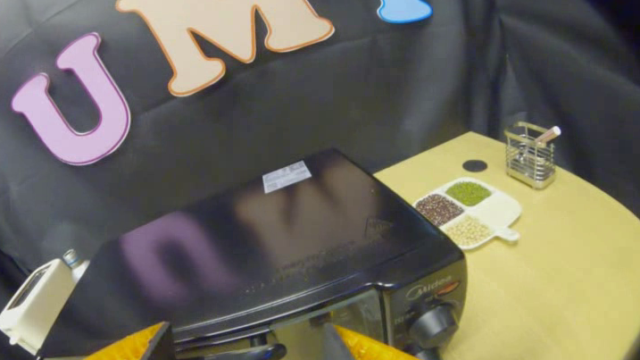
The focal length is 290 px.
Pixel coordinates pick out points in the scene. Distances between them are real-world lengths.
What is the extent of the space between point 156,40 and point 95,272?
49.1 cm

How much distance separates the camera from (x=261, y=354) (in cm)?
12.1

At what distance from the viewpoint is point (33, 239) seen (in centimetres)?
48.2

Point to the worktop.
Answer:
(569,302)

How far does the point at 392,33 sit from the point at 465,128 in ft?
1.089

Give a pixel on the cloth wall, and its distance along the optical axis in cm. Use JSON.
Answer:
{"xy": [390, 87], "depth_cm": 61.9}

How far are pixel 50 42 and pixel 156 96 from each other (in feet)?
1.095

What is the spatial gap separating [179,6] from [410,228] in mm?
580

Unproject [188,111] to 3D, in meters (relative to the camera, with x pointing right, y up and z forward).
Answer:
(-0.252, 0.165, 0.528)

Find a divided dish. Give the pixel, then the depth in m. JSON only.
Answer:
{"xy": [470, 211], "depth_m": 0.427}

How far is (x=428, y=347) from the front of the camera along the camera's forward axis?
0.484ft

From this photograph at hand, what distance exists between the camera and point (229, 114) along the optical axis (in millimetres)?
553

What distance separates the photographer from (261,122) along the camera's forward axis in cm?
57.7

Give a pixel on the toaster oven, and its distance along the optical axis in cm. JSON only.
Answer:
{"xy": [292, 239], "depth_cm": 18.6}

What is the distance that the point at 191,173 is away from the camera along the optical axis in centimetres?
58.4

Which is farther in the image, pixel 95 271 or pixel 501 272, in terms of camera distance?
pixel 501 272

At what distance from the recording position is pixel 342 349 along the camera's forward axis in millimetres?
103

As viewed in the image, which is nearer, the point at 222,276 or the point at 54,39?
the point at 222,276

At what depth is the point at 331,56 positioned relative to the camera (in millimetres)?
558

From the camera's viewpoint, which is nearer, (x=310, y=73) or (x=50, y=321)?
(x=50, y=321)

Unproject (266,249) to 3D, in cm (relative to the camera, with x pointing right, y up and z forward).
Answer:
(-3.4, -5.2, 18.3)
